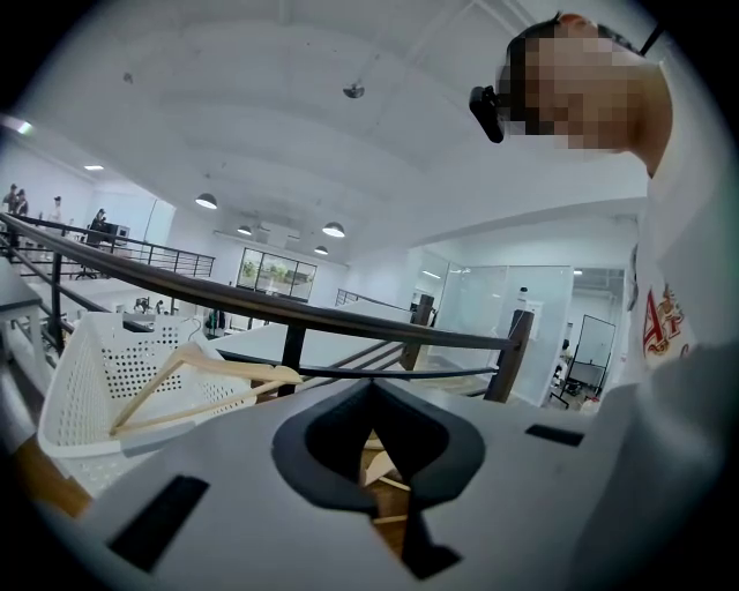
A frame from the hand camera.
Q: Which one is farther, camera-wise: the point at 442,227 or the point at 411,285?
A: point at 411,285
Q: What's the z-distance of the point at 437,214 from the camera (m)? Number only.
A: 2.49
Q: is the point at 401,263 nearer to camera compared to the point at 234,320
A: Yes
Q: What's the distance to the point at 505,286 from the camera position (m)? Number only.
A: 3.05
